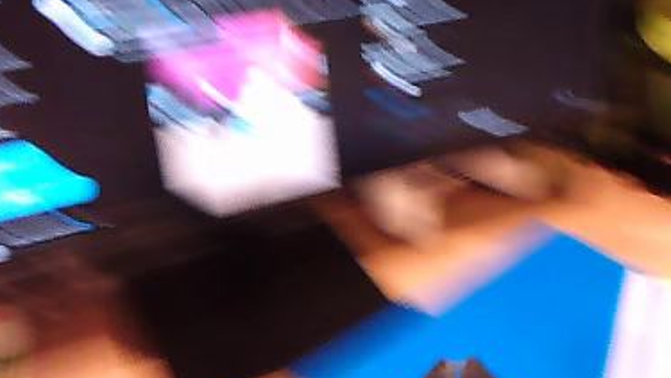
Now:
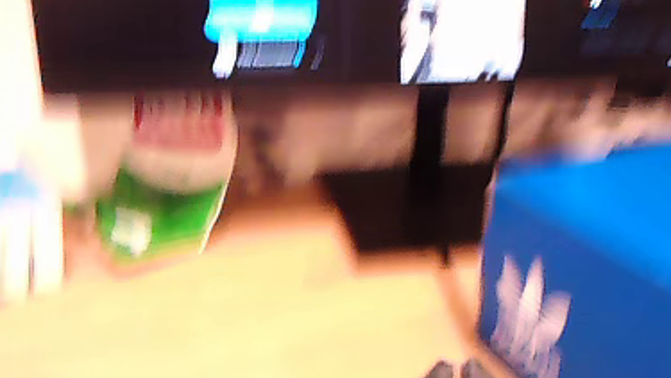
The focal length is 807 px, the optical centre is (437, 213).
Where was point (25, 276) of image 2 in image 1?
out of view
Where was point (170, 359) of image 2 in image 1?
out of view
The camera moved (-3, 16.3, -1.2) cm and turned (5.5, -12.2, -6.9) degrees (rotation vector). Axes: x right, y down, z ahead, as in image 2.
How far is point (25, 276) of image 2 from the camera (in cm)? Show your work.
Same point in image 1: out of view, so can't triangulate
Depth by eye ≈ 45.0 cm
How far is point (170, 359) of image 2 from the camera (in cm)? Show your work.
Same point in image 1: out of view, so can't triangulate
Depth by eye ≈ 39.2 cm
